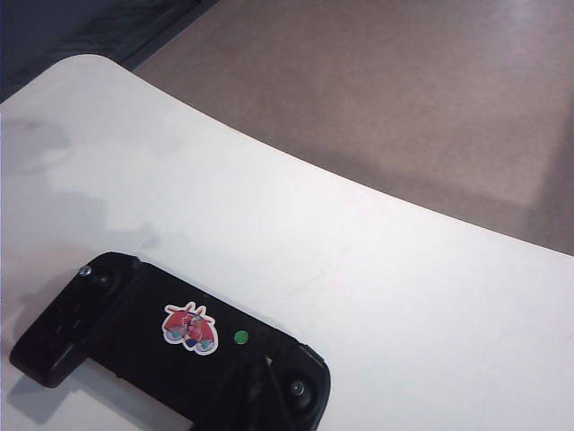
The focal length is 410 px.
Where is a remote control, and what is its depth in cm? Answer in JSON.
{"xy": [171, 351], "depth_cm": 29.4}
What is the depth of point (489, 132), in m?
1.452
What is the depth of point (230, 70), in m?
1.665
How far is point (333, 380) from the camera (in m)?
0.310
